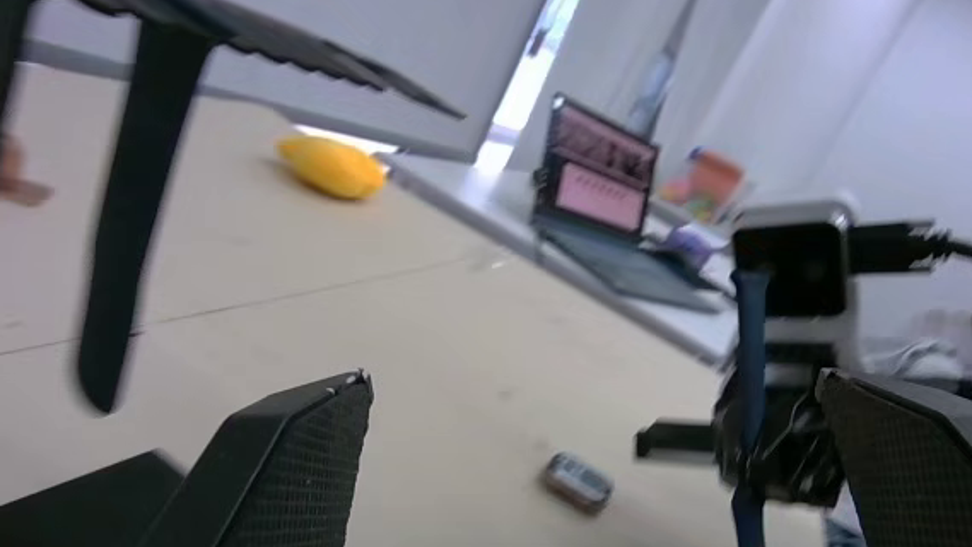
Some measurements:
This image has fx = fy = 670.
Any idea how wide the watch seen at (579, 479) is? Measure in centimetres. Approximately 3.8cm
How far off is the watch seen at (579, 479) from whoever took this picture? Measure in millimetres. Approximately 365mm
